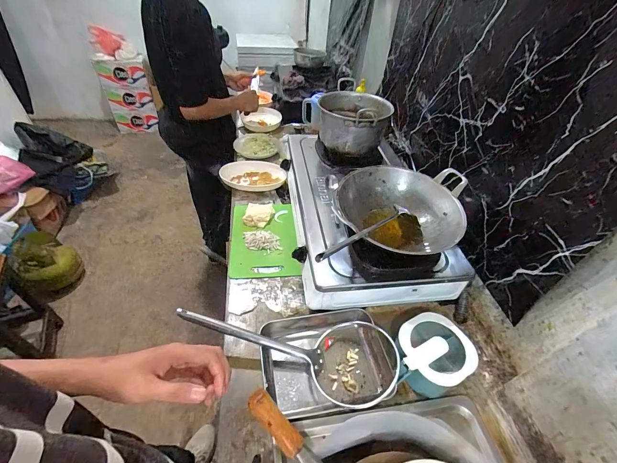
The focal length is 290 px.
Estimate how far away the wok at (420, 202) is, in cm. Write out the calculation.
Opposite edges: (333, 209), (466, 214)
True span ~ 32.0 cm
Span in pixels = sqrt((466 - 333)**2 + (214 - 209)**2) = 133 px
Depth = focal length * true span / span in pixels = 290 * 32.0 / 133 = 69.8 cm
